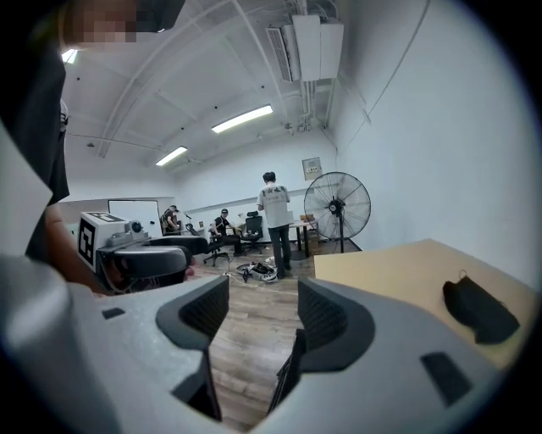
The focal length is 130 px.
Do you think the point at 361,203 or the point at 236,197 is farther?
the point at 236,197

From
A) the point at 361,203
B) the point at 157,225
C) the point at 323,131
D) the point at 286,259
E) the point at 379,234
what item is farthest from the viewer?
the point at 323,131

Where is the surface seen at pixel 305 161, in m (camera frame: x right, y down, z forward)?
(1.165, -1.519, 3.245)

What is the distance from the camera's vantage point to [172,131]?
257.7 cm

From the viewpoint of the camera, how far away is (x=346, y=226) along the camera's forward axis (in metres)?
1.319

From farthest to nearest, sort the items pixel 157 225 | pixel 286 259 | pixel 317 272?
1. pixel 157 225
2. pixel 286 259
3. pixel 317 272

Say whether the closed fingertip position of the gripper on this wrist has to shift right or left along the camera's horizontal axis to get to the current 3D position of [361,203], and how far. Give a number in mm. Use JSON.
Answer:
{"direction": "right", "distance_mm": 1033}

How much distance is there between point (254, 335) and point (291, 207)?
10.161ft

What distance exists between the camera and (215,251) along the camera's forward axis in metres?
3.165

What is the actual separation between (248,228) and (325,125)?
12.126 ft

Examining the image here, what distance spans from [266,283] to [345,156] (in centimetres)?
304.0

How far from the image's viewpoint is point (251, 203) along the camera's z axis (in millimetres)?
3930

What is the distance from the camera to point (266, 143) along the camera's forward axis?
3484mm

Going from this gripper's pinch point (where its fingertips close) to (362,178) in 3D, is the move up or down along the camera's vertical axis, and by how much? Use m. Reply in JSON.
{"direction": "up", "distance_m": 0.715}

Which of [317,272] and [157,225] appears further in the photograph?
[157,225]

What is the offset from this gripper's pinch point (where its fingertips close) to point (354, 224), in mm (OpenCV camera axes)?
(1018, 28, 1127)

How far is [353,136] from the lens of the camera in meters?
1.776

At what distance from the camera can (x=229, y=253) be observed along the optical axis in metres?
3.577

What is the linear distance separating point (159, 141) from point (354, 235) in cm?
485.0

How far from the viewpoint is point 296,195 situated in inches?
137.16

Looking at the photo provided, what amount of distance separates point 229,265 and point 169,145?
3.833 m

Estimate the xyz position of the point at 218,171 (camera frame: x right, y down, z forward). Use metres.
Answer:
(-1.503, -1.522, 4.044)

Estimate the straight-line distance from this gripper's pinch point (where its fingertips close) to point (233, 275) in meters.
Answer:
2.442

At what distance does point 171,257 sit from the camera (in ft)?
0.371

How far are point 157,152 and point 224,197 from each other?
8.875 ft

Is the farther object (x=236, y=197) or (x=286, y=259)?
(x=236, y=197)

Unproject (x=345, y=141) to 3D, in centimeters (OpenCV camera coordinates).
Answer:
(174.5, -158.8, 220.8)
